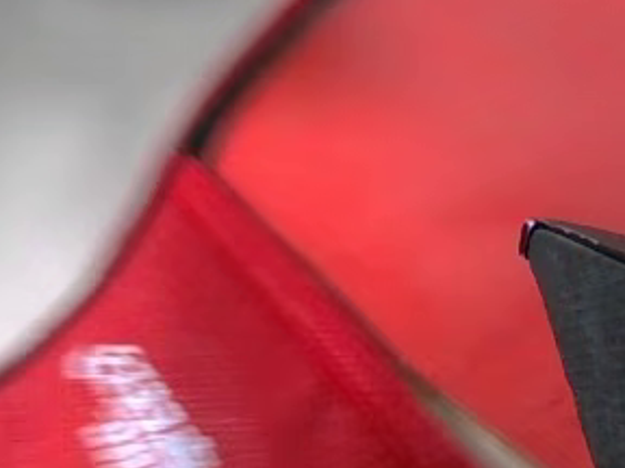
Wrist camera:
Q1. Is point (x=181, y=139) in front of point (x=287, y=371), as seen from the camera?
Options: No | Yes
A1. No

Q2. Is point (x=411, y=430) in front of point (x=539, y=258), as seen from the camera?
Options: Yes | No
A2. No

Q3. Estimate depth: point (x=144, y=280).
Options: 18.0 cm | 31.2 cm
A3. 18.0 cm

